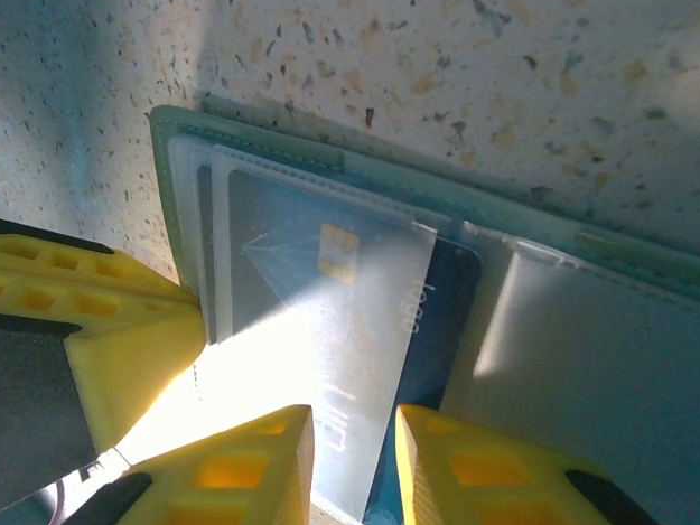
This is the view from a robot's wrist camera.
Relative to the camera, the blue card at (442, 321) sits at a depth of 8.0cm.
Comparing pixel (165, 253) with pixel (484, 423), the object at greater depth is pixel (165, 253).
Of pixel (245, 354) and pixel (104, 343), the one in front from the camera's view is pixel (104, 343).
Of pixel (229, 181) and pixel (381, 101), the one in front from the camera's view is pixel (381, 101).
